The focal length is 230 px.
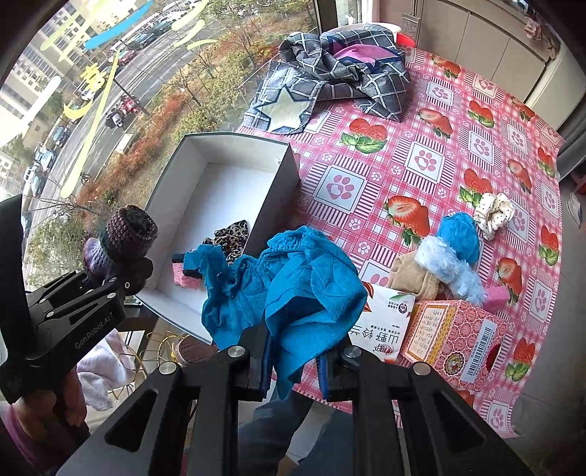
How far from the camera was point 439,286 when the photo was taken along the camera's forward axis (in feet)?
0.911

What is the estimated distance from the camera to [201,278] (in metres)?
0.354

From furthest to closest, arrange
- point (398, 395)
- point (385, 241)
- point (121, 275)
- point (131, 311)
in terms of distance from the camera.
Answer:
point (131, 311) → point (385, 241) → point (121, 275) → point (398, 395)

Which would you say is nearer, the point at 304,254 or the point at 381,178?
the point at 304,254

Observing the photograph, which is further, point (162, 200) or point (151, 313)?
point (151, 313)

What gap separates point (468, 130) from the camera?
0.337 meters

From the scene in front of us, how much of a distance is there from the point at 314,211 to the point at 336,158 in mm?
108

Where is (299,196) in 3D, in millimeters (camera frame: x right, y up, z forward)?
(7, 90, 370)

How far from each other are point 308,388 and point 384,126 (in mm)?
476

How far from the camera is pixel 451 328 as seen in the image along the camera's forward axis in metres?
0.158

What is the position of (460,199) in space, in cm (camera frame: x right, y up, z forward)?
(29.4, 9.1, 31.8)

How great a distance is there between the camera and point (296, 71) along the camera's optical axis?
0.398 meters

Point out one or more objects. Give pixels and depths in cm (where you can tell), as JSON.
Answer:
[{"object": "checked blanket", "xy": [340, 76], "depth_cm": 34.9}, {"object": "pink tissue box", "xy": [454, 340], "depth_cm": 15.4}, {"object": "flat paper pack", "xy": [385, 322], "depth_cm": 24.6}, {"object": "white scrunchie", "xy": [494, 216]}, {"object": "blue cloth", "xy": [293, 282], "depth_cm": 9.1}, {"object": "beige cloth", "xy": [414, 275], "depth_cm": 28.1}]

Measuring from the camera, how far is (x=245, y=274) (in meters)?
0.122

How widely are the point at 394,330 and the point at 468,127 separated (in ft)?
1.537

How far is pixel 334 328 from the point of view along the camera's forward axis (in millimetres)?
82

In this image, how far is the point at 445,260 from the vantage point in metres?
0.241

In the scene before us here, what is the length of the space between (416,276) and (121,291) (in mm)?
334
